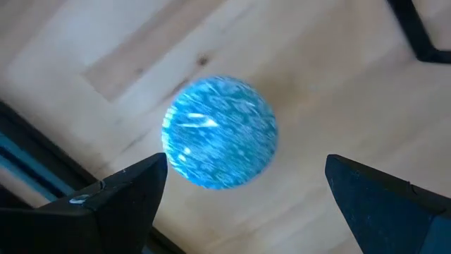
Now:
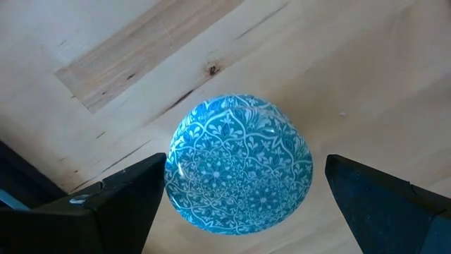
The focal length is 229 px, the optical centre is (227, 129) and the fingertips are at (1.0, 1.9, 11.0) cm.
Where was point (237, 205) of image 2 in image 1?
[222, 159]
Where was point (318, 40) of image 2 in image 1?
[280, 30]
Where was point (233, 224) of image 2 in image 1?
[220, 176]
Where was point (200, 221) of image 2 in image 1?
[194, 175]
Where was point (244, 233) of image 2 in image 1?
[230, 185]
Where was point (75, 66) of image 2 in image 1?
[97, 66]
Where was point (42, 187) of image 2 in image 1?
[73, 168]
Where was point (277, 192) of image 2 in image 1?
[251, 146]
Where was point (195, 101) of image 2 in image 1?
[187, 86]
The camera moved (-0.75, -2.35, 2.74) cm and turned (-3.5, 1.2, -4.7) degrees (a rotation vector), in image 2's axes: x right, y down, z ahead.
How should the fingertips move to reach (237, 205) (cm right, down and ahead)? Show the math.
In image 1: (222, 159)
Lens distortion: small
Without the rotation = (222, 159) rotated by (3.5, -1.2, 4.7) degrees = (215, 144)
Parallax in y = 144 - 205 = -61 px
Pixels from centre = 144 - 129 = 15 px
Depth = (focal length · move down - pixels from centre · move ahead) / parallax = (229 · (-2.35) - 15 · 2.74) / (-61) = (-538.15 - 41.1) / (-61) = -579.25 / (-61) = 9.5 cm
Right of the camera = (x - centre x) · depth / focal length = (237 - 227) · 9.5 / 229 = 0.4 cm
Down from the camera = (y - centre y) · depth / focal length = (205 - 129) · 9.5 / 229 = 3.2 cm
Offset = (right, down, depth) - fingertips = (0.4, 3.2, 9.5) - (1.0, 1.9, 11.0) = (-0.6, 1.3, -1.5) cm
If I closed now, would that point be between the fingertips? yes
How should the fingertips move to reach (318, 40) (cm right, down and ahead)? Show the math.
In image 1: (280, 30)
Lens distortion: small
Without the rotation = (280, 30) rotated by (3.5, -1.2, 4.7) degrees = (285, 18)
Parallax in x = 285 - 318 = -33 px
Pixels from centre = 285 - 227 = 58 px
Depth = (focal length · move right - pixels from centre · move ahead) / parallax = (229 · (-0.75) - 58 · 2.74) / (-33) = (-171.75 - 158.92) / (-33) = -330.67 / (-33) = 10.0 cm
Right of the camera = (x - centre x) · depth / focal length = (318 - 227) · 10.0 / 229 = 4.0 cm
Down from the camera = (y - centre y) · depth / focal length = (40 - 129) · 10.0 / 229 = -3.9 cm
Offset = (right, down, depth) - fingertips = (4.0, -3.9, 10.0) - (1.0, 1.9, 11.0) = (3.0, -5.8, -1.0) cm
If I closed now, would that point be between the fingertips? no
